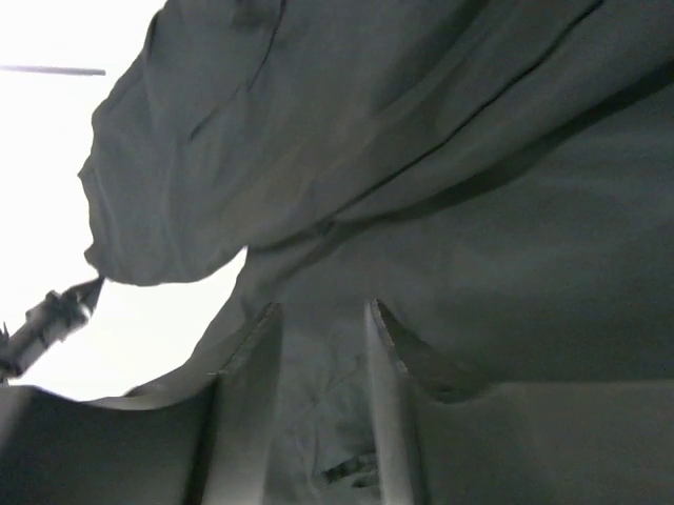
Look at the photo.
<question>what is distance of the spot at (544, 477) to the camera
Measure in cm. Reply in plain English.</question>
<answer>It's 2.9 cm away.</answer>
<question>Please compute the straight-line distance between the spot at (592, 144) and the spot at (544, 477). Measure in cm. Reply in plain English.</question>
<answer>It comes to 18.6 cm.</answer>
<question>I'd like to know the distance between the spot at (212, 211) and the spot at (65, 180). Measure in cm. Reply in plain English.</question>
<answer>63.8 cm</answer>
